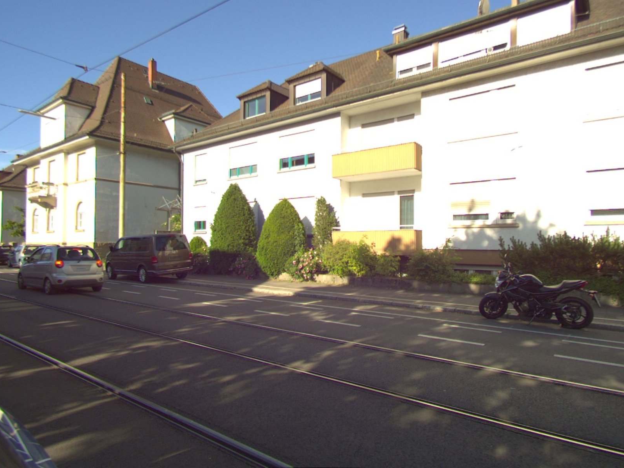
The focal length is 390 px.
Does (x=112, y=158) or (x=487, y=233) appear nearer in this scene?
(x=487, y=233)

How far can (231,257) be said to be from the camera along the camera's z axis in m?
17.6

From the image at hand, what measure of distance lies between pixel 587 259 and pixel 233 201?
13.7m

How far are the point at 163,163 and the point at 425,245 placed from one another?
24414 mm

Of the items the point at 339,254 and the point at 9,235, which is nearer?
the point at 339,254

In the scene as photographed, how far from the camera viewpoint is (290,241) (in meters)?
15.9

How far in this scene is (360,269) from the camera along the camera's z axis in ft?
45.3

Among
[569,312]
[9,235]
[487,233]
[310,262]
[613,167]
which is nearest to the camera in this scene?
[569,312]

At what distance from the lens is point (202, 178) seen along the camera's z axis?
22.6 m

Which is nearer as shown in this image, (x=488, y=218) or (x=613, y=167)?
(x=613, y=167)

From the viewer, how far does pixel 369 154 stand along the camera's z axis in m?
14.8

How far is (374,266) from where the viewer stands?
13.8 meters

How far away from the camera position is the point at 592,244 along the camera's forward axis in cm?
948

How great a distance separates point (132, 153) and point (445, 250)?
24778 millimetres

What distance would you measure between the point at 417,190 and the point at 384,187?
4.80ft

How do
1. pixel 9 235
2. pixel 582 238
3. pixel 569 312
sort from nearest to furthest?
pixel 569 312
pixel 582 238
pixel 9 235

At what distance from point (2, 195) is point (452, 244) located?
146ft

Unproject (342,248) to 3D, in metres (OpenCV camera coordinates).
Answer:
(1.13, 0.51, 14.26)

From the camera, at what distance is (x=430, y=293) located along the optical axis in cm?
1165

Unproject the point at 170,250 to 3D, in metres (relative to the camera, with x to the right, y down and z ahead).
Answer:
(-5.76, 0.66, 16.05)

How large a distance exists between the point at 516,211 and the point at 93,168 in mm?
26143

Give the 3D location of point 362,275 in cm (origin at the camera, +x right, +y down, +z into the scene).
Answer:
(180, 142, 1377)

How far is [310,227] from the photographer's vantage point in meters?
17.6
